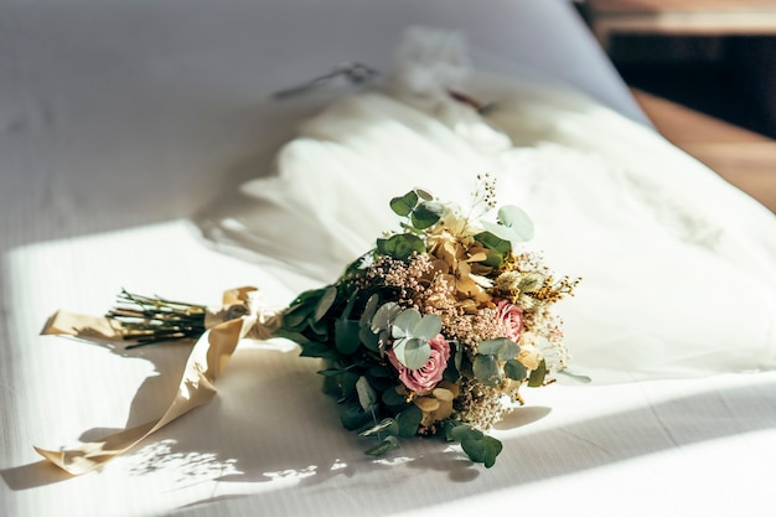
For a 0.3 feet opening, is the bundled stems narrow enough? yes
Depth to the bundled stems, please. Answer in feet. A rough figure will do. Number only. 4
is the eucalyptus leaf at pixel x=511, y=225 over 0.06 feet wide yes
